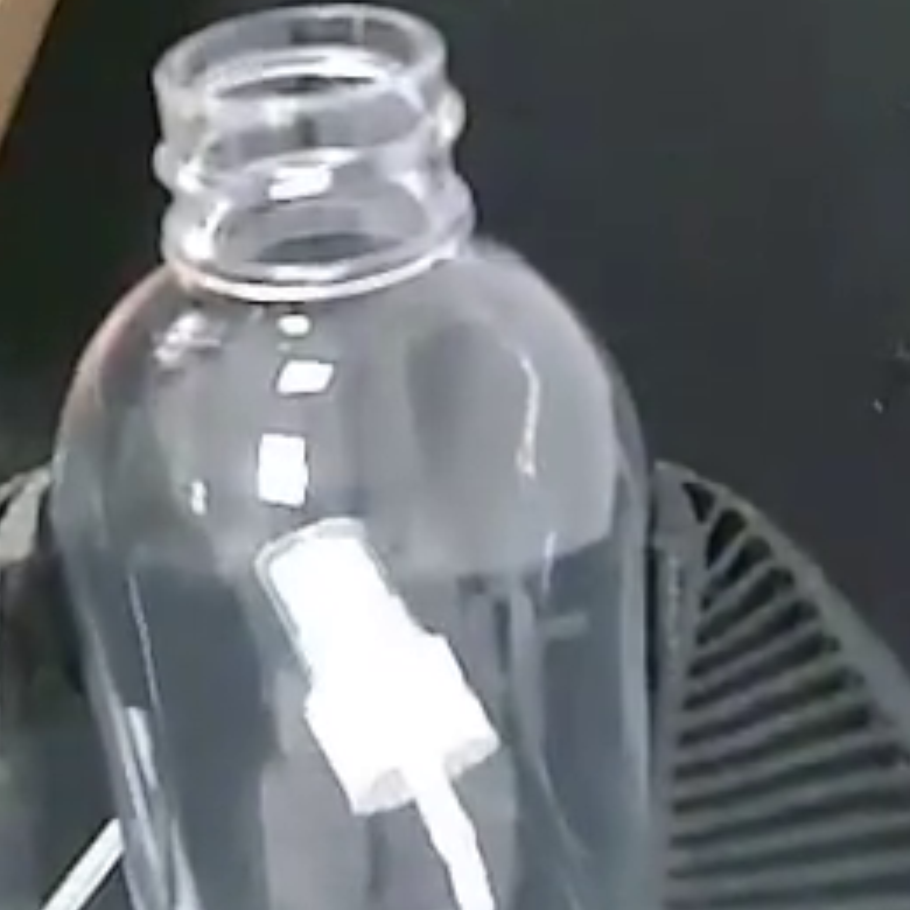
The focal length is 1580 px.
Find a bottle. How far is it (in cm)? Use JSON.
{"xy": [348, 505], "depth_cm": 10.6}
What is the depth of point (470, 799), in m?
0.108
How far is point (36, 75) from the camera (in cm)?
28.6
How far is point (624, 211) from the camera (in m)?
0.288
